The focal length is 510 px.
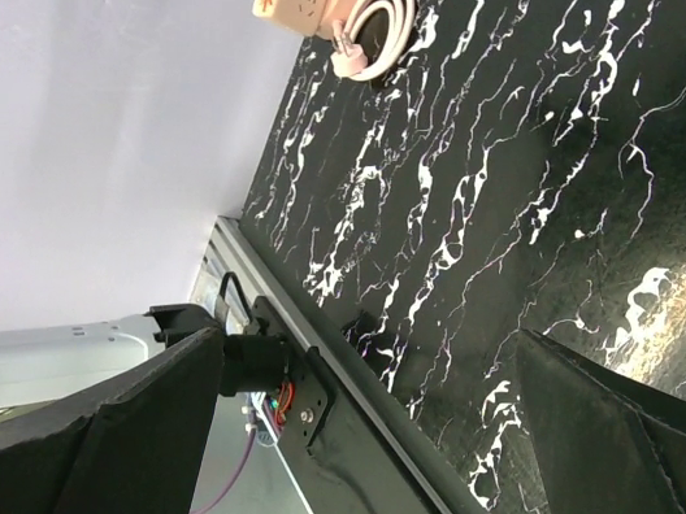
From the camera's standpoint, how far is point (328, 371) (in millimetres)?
511

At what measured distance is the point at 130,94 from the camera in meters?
0.665

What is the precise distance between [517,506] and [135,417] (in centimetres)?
30.8

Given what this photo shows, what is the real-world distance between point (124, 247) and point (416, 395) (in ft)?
1.731

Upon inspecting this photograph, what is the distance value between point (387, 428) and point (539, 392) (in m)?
0.343

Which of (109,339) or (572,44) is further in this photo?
(109,339)

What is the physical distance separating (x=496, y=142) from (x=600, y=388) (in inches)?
12.73

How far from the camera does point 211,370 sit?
0.461 feet

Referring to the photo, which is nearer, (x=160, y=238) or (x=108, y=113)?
(x=108, y=113)

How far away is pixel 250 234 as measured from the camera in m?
0.713

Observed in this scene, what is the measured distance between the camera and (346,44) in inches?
21.77

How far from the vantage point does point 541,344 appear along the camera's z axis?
0.124 meters

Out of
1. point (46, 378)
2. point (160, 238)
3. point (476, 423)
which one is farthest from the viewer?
point (160, 238)

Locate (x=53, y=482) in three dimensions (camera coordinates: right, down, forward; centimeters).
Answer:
(-4.1, 3.2, 7.2)

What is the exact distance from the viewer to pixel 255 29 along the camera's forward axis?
0.697 meters

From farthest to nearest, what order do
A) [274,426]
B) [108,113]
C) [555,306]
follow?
[108,113], [274,426], [555,306]

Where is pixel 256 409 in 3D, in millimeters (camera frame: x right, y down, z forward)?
(-105, 186, 620)

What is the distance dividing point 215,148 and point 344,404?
0.441 m

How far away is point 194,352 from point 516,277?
0.277 m

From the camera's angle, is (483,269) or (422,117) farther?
(422,117)

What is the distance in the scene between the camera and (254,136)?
76.9 cm

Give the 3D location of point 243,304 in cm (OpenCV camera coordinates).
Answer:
(-12.9, 6.2, 67.3)

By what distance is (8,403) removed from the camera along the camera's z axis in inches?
16.43
